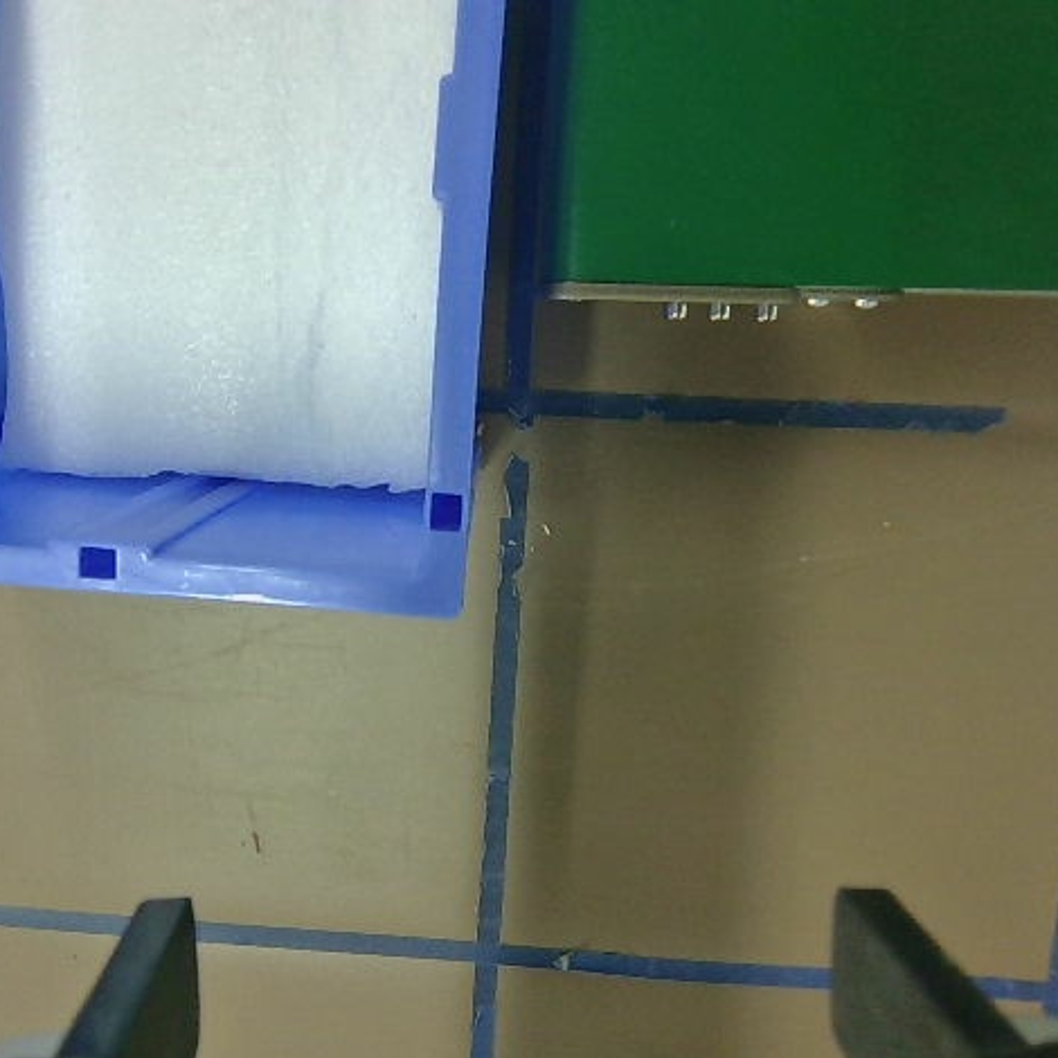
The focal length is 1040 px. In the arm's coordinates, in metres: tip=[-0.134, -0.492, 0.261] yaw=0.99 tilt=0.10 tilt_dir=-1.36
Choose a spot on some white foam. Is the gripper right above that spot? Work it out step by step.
White foam: pixel (217, 212)
Going straight down, the gripper lands at: (503, 572)
Gap right in the image ≈ -0.107 m
Gap up in the image ≈ 0.137 m
Image right, in the arm's axes = (cos(yaw), sin(yaw)) = (cos(0.99), sin(0.99)) = (0.549, 0.836)
Image up, in the arm's axes = (-sin(yaw), cos(yaw)) = (-0.836, 0.549)
Move = gap right × image right + gap up × image up = -0.107 × (0.549, 0.836) + 0.137 × (-0.836, 0.549) = (-0.173, -0.014) m
Goal = tip + move = (-0.134, -0.492) + (-0.173, -0.014) = (-0.307, -0.506) m
Length of the move = √((-0.173)² + (-0.014)²) = 0.174 m
Lined up (within 0.02 m)? 0.174 ≥ 0.02, so no
